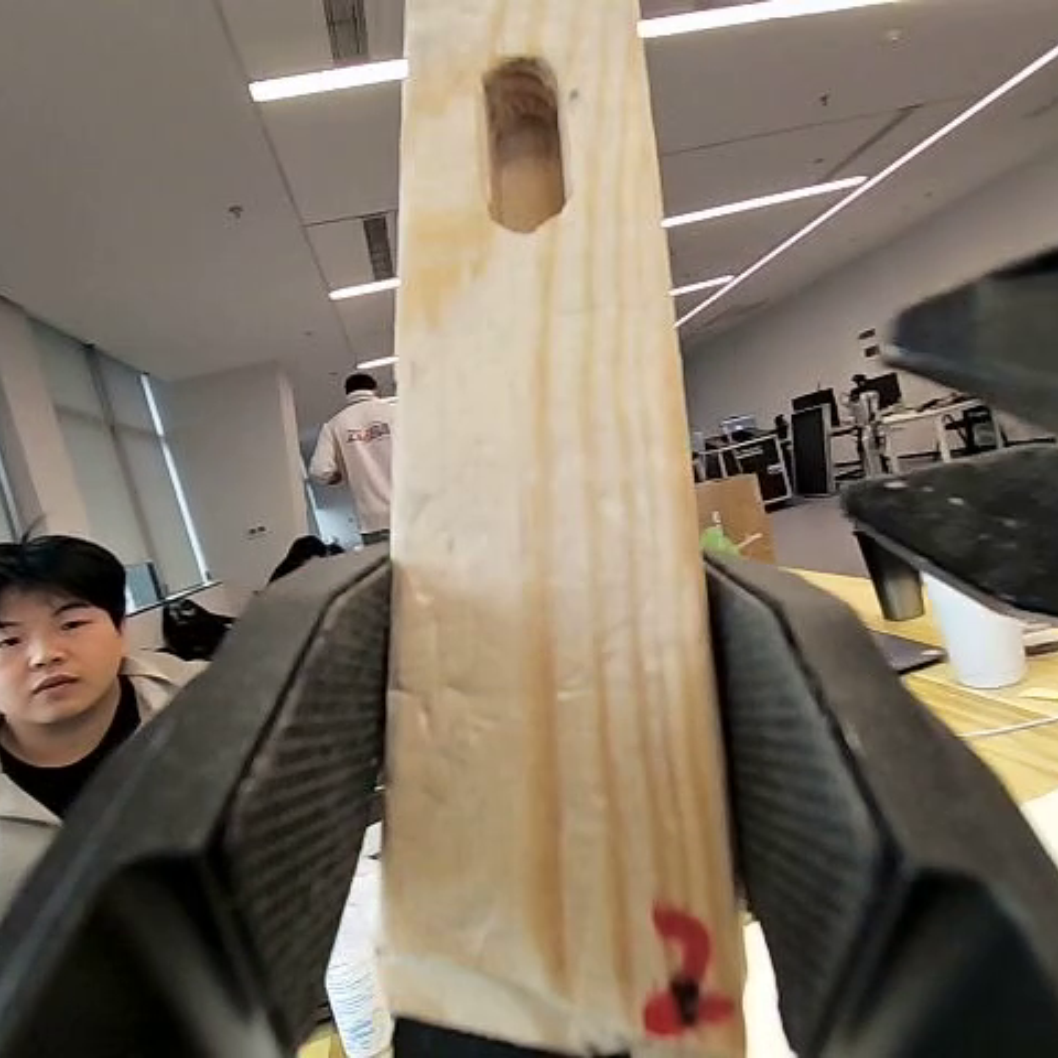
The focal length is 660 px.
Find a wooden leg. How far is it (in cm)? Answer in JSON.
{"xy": [534, 444], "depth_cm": 8.2}
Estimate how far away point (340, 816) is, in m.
0.07
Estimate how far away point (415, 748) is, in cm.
7.5
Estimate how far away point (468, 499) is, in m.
0.08
